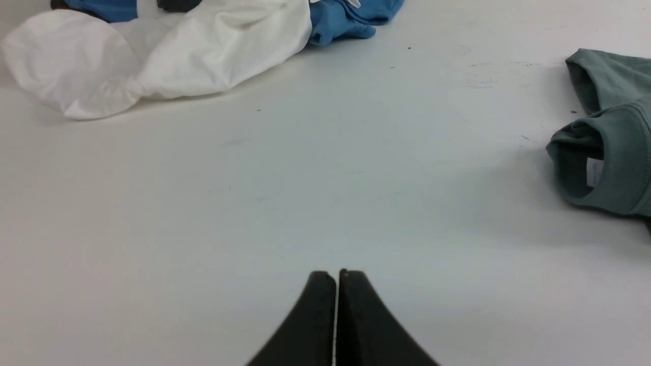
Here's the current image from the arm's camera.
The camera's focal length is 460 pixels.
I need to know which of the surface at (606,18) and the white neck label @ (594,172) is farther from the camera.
The surface at (606,18)

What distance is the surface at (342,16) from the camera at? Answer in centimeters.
45.7 centimeters

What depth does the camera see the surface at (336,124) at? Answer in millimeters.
377 millimeters

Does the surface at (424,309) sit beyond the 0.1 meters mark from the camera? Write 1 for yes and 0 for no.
1

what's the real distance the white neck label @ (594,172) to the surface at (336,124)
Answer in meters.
0.187 meters

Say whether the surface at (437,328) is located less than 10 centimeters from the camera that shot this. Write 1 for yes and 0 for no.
0

